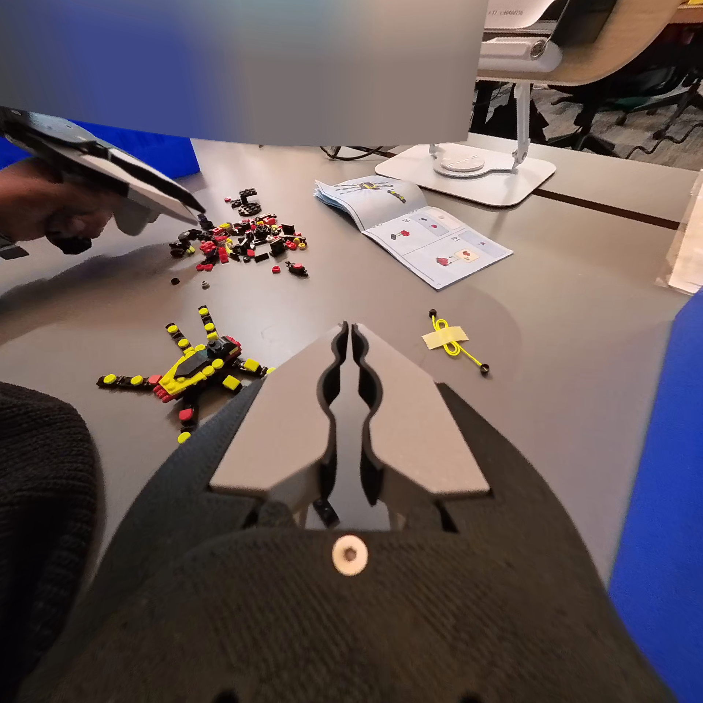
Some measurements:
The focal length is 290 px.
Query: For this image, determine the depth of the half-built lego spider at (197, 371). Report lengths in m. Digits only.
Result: 0.213
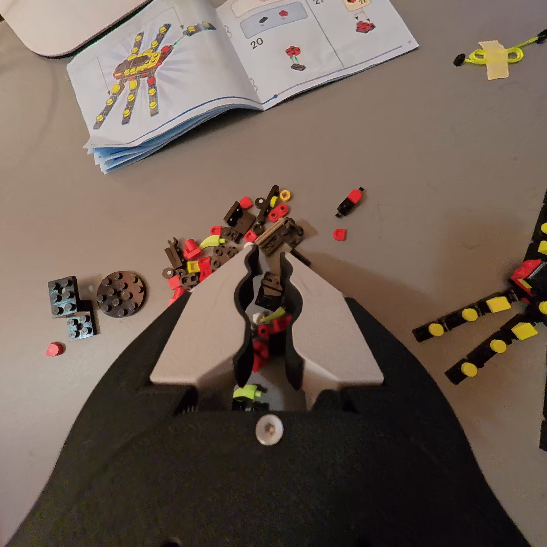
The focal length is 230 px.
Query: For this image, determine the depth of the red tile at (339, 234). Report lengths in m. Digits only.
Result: 0.162
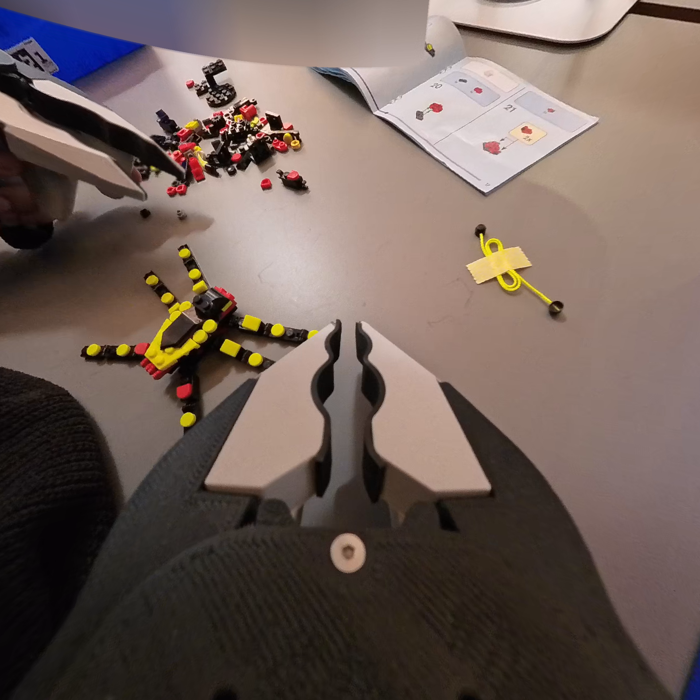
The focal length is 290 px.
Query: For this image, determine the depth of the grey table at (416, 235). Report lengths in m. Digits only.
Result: 0.199
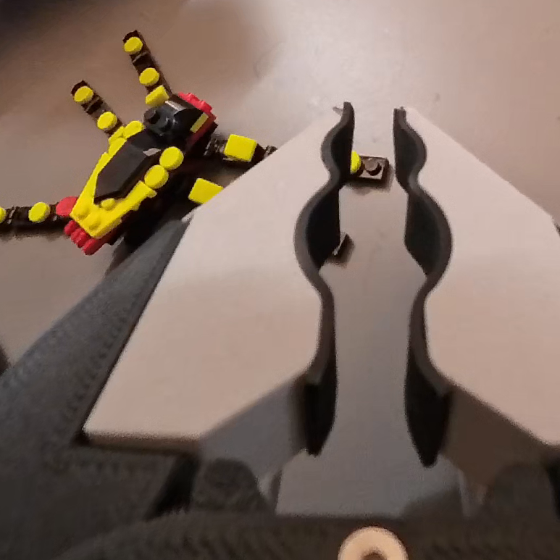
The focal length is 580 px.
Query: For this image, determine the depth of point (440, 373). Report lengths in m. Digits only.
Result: 0.072
